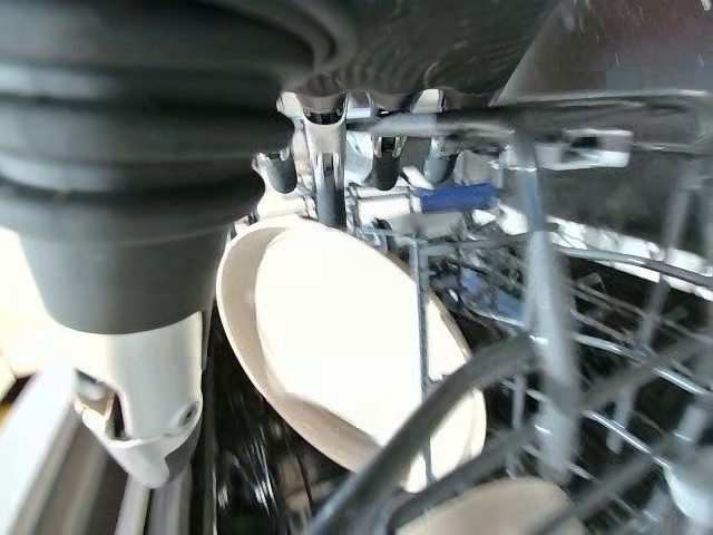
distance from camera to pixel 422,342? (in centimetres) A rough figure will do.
15cm
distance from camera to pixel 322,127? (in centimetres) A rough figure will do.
12cm
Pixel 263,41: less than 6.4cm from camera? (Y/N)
Y
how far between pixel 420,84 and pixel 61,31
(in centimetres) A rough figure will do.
6cm
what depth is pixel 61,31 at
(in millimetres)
36mm
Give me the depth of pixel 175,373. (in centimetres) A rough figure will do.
8cm
